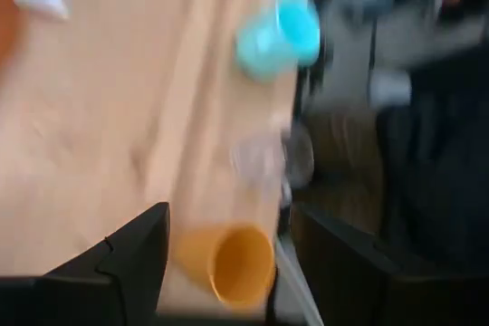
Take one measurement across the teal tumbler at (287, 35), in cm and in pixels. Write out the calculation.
Physical size: about 11.7 cm
Opposite edges: (236, 53), (319, 25)
Size in the image = sqrt((319 - 236)^2 + (53 - 25)^2) = 88 px
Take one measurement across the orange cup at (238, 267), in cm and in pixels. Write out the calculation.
Physical size: about 10.1 cm
Opposite edges: (180, 267), (273, 267)
Size in the image = 273 - 180 = 93 px
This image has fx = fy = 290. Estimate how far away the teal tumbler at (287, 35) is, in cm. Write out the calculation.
Distance from the camera = focal length * physical size / size in the image = 290 * 11.7 / 88 = 38.6 cm
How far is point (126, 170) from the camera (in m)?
0.325
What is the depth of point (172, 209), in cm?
35.3
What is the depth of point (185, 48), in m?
0.384
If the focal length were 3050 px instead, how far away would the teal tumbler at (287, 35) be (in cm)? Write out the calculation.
Distance from the camera = focal length * physical size / size in the image = 3050 * 11.7 / 88 = 405.5 cm
